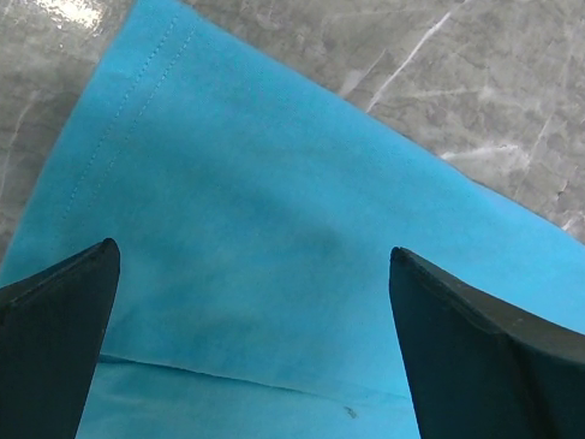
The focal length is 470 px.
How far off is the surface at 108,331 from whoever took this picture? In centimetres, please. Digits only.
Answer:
16.2
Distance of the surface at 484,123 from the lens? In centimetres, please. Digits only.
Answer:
21.9
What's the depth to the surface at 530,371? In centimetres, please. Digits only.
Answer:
7.0
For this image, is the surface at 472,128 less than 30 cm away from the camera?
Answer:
Yes
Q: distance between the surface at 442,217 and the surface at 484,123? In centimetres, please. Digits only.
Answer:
4.7
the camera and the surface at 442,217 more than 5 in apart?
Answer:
Yes
